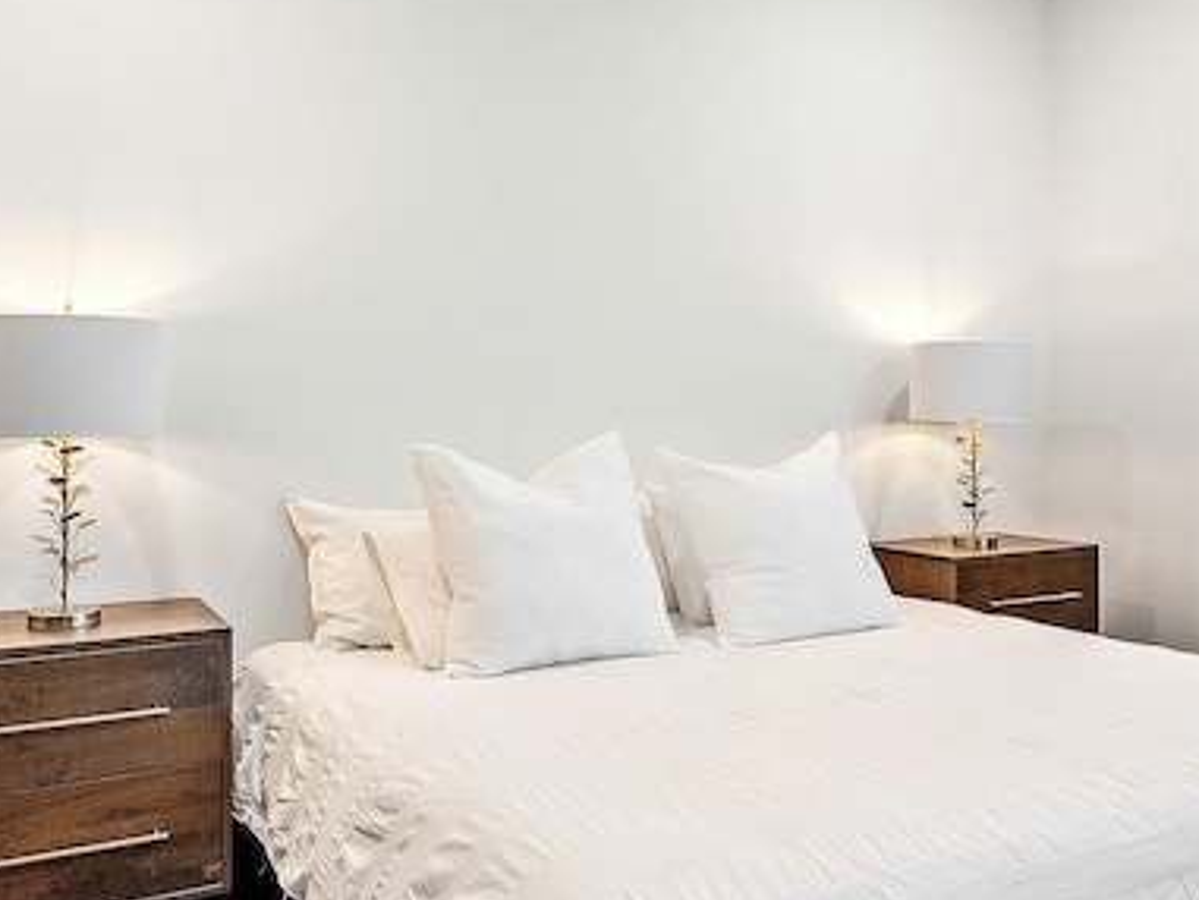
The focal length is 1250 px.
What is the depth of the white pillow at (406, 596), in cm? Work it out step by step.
Endpoints: (393, 524), (434, 670)
True span ≈ 35.7 cm
Span in pixels = √((434 − 393)² + (670 − 524)²) = 152 px
Distance from the camera = focal length × true span ÷ span in pixels = 1250 × 35.7 ÷ 152 = 293.6 cm
